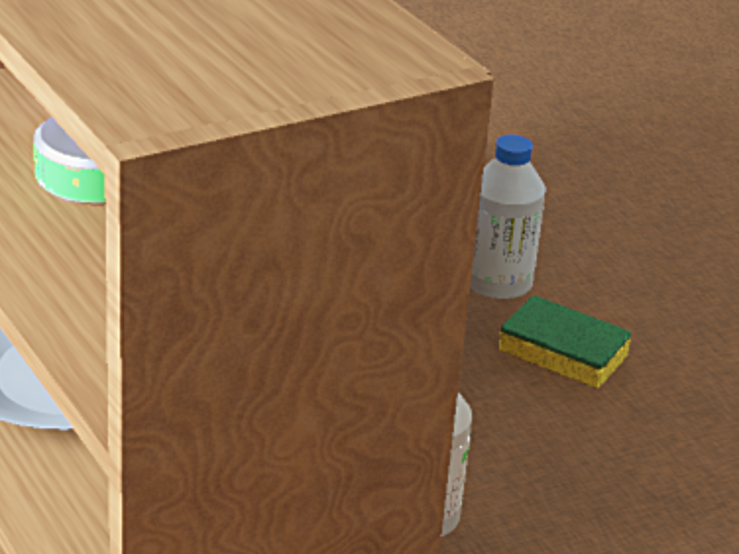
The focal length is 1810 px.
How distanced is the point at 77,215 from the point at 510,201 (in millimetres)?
423

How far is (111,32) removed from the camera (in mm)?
1011

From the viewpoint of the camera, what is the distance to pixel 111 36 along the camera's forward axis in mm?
1006

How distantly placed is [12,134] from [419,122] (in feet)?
1.41

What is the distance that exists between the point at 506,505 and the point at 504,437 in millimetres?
81

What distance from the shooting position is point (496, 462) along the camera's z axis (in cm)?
136.2

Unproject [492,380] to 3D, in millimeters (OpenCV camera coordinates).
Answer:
(98, 82, 1450)

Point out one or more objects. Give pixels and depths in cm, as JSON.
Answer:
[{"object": "bottle", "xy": [508, 221], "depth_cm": 150.9}, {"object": "sponge", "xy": [565, 340], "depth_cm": 146.0}]

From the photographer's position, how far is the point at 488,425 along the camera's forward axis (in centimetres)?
140.0

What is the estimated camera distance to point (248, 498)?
1058mm

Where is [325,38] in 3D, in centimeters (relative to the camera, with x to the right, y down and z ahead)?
(-2.5, -13.5, 102.3)

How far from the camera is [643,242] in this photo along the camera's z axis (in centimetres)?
164.5

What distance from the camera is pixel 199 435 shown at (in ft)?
3.32

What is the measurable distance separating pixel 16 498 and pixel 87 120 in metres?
0.43

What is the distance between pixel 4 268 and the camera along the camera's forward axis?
1.16 m
